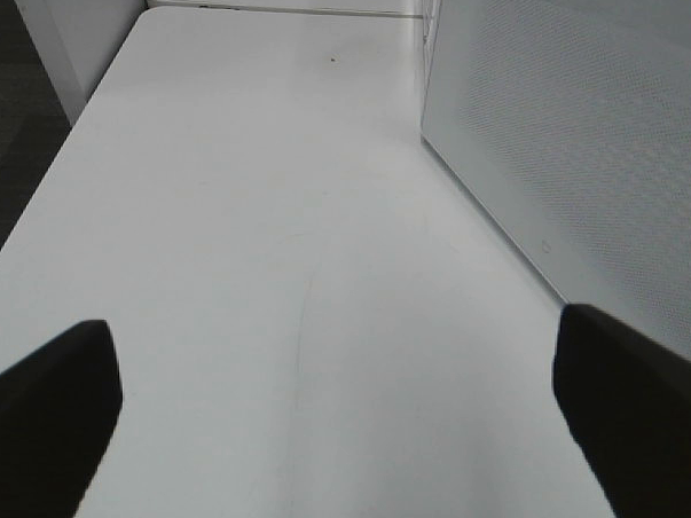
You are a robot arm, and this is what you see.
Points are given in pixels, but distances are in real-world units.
| the spot at pixel (x=337, y=275)–the spot at pixel (x=97, y=211) distance | 21.6 centimeters |
| 3D distance between the spot at pixel (x=300, y=154) and the spot at pixel (x=214, y=510) | 31.2 centimeters |
| distance camera to the spot at pixel (x=158, y=251) | 45.6 centimeters |
